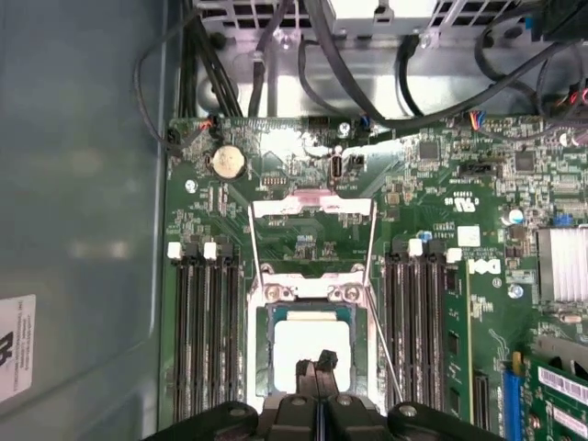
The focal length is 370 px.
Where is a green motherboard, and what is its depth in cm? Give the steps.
Location: (300, 218)
Edges: (164, 269), (560, 280)
Apparent span = √((560 − 164)² + (280 − 269)²) = 396 px
Actual span ≈ 23.2 cm
Depth = focal length × actual span / apparent span = 370 × 23.2 / 396 = 21.7 cm
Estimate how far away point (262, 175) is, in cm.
22.6
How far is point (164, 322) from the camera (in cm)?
21.8
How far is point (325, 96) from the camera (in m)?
0.244
